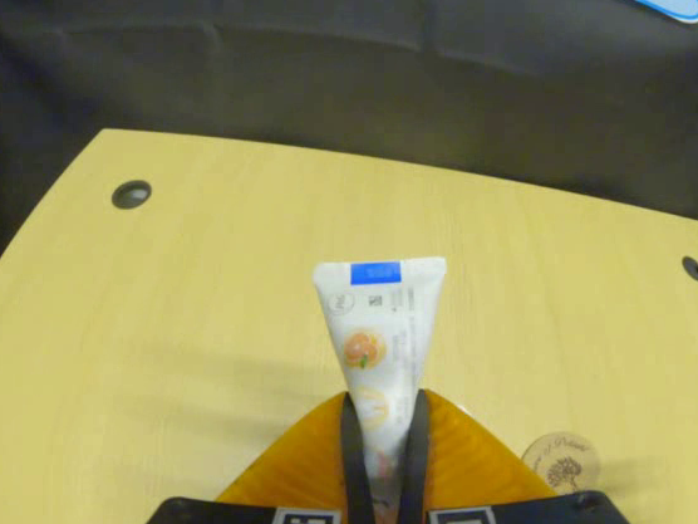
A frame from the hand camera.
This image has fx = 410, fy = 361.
### Can you tell how far the coaster is from the camera? Not visible? Then just say can't see it.
11.4 inches

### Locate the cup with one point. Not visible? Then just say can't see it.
can't see it

### What's the camera depth reading for the table at (x=144, y=337)? Not visible? Then just say can't see it.
14.9 inches

### How far does the spot at pixel (x=138, y=235) sit from the spot at pixel (x=354, y=81)?
15.4 inches

